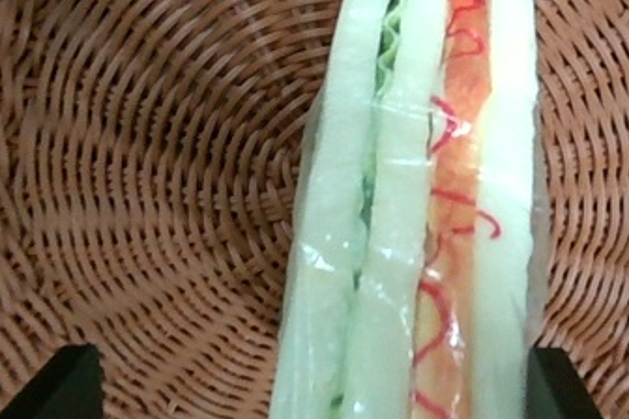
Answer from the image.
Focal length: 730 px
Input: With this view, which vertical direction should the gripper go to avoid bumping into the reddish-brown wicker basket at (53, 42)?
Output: down
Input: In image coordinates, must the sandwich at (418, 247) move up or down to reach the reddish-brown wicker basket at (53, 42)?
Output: up
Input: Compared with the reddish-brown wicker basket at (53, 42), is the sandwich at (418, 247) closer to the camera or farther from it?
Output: closer
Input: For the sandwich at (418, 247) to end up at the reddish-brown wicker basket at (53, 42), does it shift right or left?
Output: left
